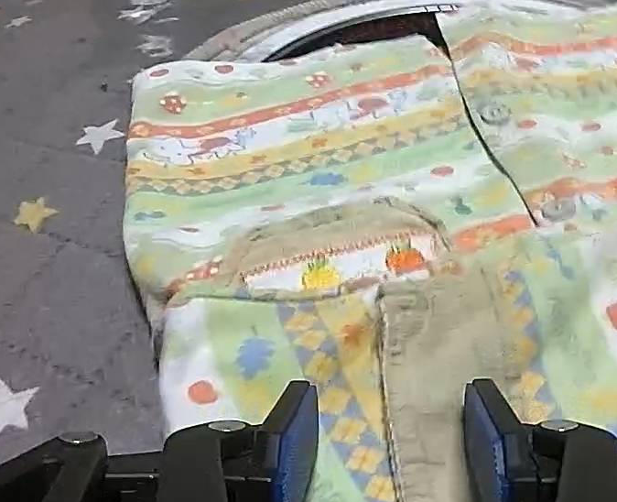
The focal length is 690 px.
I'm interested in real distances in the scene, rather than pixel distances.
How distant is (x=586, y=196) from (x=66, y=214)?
8.18 inches

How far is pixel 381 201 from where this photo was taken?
0.251 metres

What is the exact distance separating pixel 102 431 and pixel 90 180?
13.8 cm

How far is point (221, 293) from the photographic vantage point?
21.1cm

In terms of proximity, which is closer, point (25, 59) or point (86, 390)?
point (86, 390)

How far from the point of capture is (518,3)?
0.397 meters

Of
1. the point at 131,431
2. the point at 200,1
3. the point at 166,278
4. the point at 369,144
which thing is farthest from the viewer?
the point at 200,1

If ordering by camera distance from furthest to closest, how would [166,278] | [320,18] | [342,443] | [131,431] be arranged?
[320,18] → [166,278] → [131,431] → [342,443]

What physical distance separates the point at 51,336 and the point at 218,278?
0.062 m

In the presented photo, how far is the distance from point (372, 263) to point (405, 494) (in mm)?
94

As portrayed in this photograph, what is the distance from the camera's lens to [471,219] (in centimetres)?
23.9

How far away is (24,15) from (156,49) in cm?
18.3

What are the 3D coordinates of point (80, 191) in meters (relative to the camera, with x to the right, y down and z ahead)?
(-0.100, -0.025, 0.287)

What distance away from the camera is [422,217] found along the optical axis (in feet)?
0.790

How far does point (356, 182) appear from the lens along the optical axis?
268 millimetres

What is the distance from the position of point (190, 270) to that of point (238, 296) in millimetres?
31

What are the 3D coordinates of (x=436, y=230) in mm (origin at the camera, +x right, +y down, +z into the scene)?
(44, -7, 235)

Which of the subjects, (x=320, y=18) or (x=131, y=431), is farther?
(x=320, y=18)

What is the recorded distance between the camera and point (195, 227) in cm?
25.3

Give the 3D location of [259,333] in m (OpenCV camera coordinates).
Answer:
(-0.014, 0.023, 0.188)

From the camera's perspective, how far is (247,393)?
0.571 feet

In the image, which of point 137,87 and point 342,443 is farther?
point 137,87

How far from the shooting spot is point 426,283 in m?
0.191
